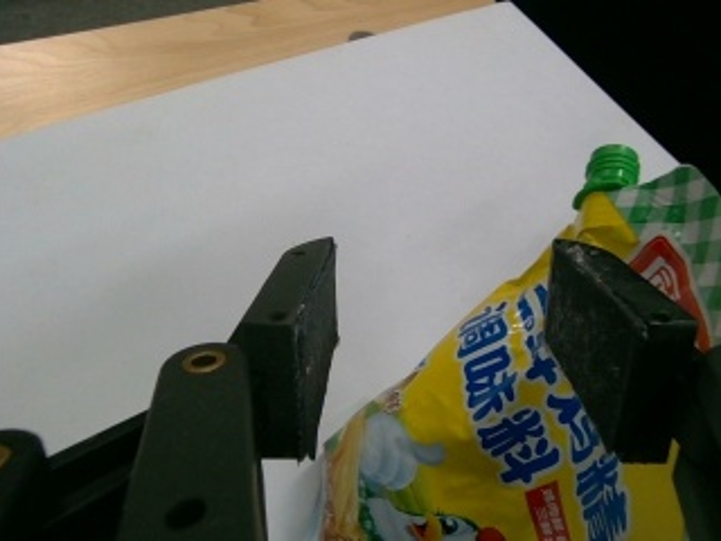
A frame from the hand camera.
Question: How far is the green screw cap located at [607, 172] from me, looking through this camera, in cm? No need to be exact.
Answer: 15

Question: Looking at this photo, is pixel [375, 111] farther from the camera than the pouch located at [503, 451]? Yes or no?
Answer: Yes

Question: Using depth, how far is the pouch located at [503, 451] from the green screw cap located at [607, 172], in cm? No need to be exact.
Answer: 9

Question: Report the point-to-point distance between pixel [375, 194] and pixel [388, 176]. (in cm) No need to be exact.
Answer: 2

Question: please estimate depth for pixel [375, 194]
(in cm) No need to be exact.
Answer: 34

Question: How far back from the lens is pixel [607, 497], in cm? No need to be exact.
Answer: 12

